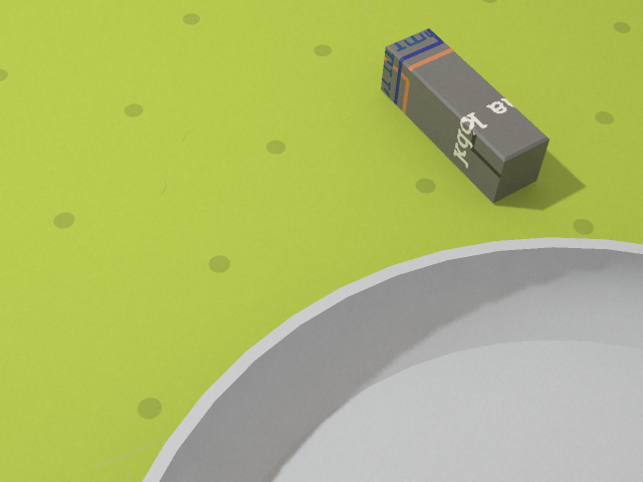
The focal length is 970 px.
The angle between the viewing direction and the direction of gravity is 38°.
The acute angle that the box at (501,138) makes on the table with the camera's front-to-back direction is 36°.
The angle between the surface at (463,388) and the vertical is 90°.
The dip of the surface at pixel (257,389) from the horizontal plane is 68°.
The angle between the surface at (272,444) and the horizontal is 37°.
